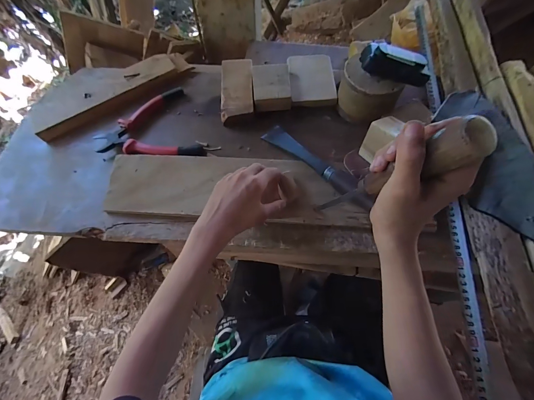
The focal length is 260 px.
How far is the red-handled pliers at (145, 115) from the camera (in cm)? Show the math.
Edge pixels: (96, 150), (206, 150)
True span across the line of sight ~ 19.4 cm
Span in pixels = 206 - 96 = 110 px
Depth = focal length * true span / span in pixels = 260 * 19.4 / 110 = 45.9 cm
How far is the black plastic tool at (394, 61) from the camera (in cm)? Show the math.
Edge pixels: (360, 54), (429, 75)
True span across the line of sight ~ 11.0 cm
Span in pixels = sqrt((429 - 360)**2 + (75 - 54)**2) = 72 px
Depth = focal length * true span / span in pixels = 260 * 11.0 / 72 = 39.7 cm
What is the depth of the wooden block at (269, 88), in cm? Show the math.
Edge pixels: (272, 64), (272, 111)
True span across the line of sight ~ 8.6 cm
Span in pixels = 111 - 64 = 47 px
Depth = focal length * true span / span in pixels = 260 * 8.6 / 47 = 47.6 cm
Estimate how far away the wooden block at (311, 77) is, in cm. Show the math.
Edge pixels: (311, 55), (311, 106)
True span across the line of sight ~ 9.9 cm
Span in pixels = 106 - 55 = 51 px
Depth = focal length * true span / span in pixels = 260 * 9.9 / 51 = 50.5 cm
